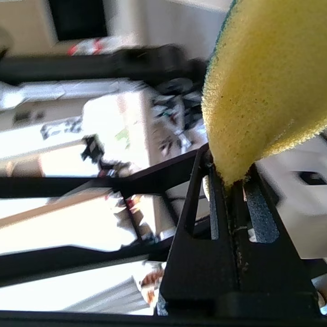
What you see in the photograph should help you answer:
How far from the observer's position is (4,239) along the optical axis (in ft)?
12.060

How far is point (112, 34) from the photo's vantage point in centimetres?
142.8

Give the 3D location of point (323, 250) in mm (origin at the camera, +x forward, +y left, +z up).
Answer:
(401, -230, -126)

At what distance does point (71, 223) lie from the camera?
12.858 feet

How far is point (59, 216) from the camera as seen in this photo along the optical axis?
393.2 centimetres

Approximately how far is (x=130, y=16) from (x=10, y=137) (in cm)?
243.8

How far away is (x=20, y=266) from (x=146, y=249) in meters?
0.089

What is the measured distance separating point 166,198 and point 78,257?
0.116 m

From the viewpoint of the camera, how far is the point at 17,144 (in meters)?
3.239

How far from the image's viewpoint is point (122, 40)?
4.418 feet

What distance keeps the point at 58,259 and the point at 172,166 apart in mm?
138

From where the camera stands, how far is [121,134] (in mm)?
1773

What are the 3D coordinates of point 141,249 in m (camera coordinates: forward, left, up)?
(0.240, 0.017, -0.069)

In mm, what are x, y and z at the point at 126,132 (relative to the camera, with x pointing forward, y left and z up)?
(1755, 211, 181)

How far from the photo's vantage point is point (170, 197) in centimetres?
30.8

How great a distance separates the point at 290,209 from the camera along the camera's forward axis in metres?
0.264

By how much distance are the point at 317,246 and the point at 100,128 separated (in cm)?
161.5
